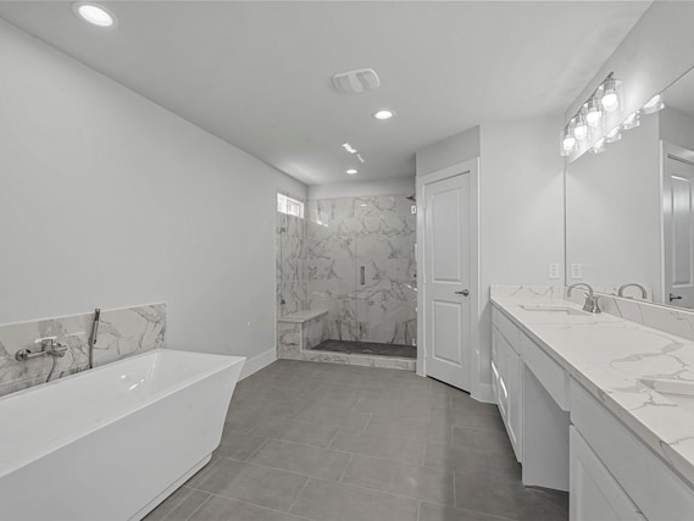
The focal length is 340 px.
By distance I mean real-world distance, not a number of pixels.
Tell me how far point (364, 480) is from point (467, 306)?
192 centimetres

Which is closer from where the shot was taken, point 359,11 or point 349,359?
point 359,11

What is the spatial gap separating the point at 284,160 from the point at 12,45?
2.65 meters

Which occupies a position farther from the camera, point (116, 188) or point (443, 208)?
point (443, 208)

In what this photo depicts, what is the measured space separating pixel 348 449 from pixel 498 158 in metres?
2.70

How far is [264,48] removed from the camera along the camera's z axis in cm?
195

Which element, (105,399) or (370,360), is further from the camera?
(370,360)

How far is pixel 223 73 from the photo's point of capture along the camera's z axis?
2203 mm

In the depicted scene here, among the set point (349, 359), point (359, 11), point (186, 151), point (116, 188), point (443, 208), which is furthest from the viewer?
point (349, 359)

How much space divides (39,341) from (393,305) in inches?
166

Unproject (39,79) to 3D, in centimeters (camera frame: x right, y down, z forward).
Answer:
(-172, -101, 181)

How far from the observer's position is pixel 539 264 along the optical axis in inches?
120

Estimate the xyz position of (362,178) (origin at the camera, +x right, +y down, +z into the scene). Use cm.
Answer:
(23, -125, 518)

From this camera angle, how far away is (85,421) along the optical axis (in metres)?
1.79

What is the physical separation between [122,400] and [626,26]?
360 cm

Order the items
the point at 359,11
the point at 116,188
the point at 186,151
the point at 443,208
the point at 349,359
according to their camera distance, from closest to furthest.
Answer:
the point at 359,11, the point at 116,188, the point at 186,151, the point at 443,208, the point at 349,359

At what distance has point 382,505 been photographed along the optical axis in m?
1.77

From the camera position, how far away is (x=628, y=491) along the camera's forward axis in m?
0.81

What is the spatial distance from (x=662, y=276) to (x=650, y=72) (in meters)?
1.02

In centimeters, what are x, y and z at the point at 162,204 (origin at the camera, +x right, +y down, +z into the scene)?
(-148, -45, 265)

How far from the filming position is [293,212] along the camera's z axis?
5.07 metres

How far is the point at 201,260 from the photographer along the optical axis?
10.1ft

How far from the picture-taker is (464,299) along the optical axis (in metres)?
3.38
